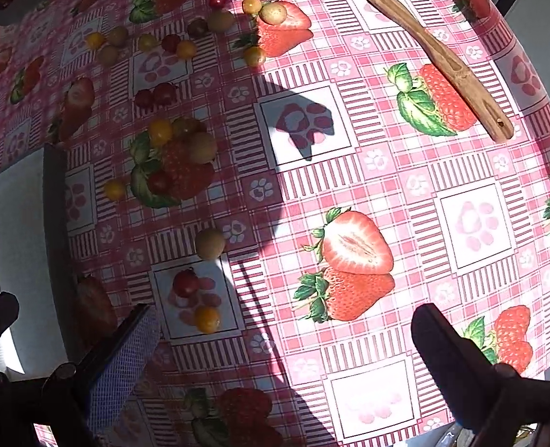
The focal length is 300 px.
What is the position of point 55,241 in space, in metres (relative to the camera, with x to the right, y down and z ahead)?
(-0.220, 0.018, 0.241)

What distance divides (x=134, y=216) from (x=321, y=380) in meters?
0.22

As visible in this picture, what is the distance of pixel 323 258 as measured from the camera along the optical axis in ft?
0.76

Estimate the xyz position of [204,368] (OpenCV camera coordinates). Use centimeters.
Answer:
(-6.1, 12.5, 23.3)

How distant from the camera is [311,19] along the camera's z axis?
0.842 feet

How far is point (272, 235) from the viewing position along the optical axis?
23.8cm

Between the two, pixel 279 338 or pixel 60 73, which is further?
pixel 60 73

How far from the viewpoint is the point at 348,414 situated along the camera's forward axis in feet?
0.70

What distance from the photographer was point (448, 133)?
227 mm

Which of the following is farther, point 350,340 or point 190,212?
point 190,212

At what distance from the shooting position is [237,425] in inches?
8.79

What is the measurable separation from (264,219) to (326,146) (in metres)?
0.08

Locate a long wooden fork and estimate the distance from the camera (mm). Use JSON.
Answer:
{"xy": [431, 43], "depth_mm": 229}

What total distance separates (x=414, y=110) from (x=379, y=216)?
0.10 m

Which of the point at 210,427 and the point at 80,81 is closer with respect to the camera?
the point at 210,427

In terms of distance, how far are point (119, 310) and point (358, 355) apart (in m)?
0.22

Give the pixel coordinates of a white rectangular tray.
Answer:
(19,239)

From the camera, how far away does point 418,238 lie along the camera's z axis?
22.3cm

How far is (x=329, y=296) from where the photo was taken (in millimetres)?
227
